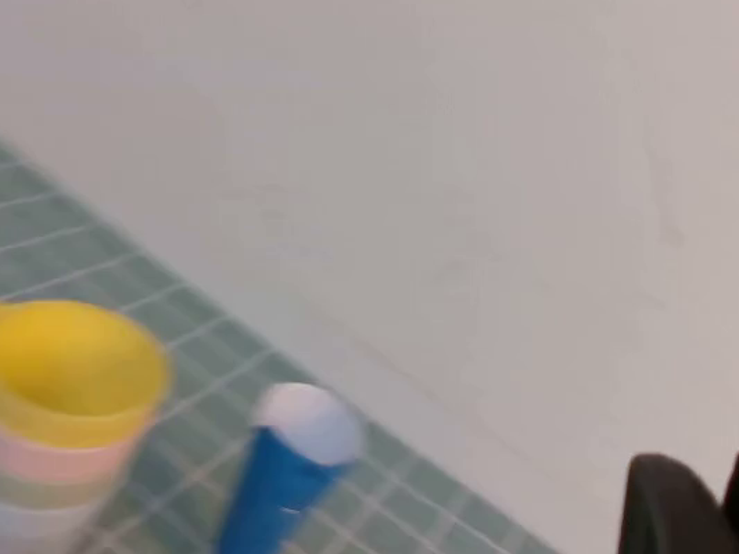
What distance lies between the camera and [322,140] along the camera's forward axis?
0.53 m

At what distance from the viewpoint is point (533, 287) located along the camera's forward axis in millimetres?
502

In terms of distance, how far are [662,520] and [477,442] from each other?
46.3cm

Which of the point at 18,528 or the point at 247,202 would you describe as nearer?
the point at 18,528

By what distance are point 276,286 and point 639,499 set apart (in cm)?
47.6

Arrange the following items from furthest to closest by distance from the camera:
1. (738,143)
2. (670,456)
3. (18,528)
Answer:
(670,456)
(738,143)
(18,528)

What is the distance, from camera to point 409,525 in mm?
506

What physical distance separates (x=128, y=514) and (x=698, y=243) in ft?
1.09

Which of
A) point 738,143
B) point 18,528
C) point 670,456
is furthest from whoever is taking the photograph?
point 670,456

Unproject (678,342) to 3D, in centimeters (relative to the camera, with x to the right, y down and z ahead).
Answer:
(17.6, 3.8, 48.0)

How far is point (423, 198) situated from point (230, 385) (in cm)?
17.2

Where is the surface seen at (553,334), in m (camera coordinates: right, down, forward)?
(0.111, 0.035, 0.506)

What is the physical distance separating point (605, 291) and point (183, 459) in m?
0.26

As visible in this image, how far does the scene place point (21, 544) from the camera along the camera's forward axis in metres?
0.32

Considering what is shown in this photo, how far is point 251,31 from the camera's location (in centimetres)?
52.4

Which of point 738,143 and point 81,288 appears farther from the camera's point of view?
point 81,288

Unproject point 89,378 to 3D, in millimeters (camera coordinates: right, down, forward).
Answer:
(-110, 40, 331)

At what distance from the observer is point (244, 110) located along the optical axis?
1.777ft

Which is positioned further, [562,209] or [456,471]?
[456,471]

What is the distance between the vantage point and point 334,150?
52.5cm

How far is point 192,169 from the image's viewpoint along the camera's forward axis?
0.57 metres

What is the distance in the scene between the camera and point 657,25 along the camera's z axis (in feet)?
1.42

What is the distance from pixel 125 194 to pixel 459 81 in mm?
258
